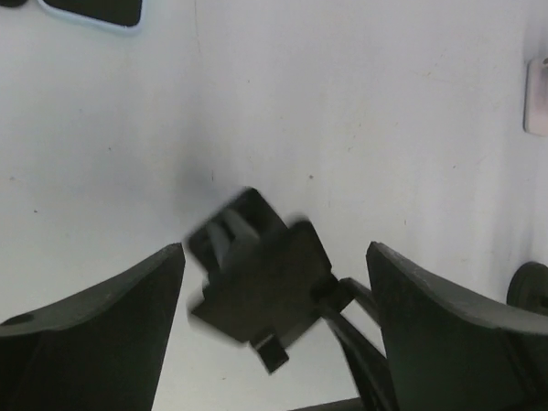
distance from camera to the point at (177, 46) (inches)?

The camera sees the point at (177, 46) at a depth of 12.3 inches.

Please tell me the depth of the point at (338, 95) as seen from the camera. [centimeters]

The point at (338, 95) has a depth from the camera of 38.6 centimeters.

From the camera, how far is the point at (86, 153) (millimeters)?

The camera sees the point at (86, 153) at a depth of 286 millimeters.

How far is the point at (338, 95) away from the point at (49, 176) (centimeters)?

The distance separating the point at (338, 95) and the point at (49, 176) is roughly 28.3 centimeters.

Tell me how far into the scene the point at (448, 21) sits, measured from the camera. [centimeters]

From where the picture was taken, the point at (448, 21) is about 45.4 centimeters away.

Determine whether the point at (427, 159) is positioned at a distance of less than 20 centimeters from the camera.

no

